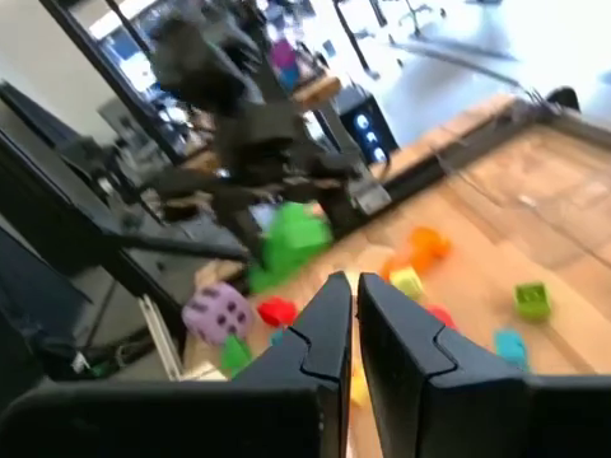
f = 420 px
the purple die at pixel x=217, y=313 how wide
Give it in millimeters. Approximately 107 millimeters.
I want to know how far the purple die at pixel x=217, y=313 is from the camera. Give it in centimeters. Approximately 63.5 centimeters.
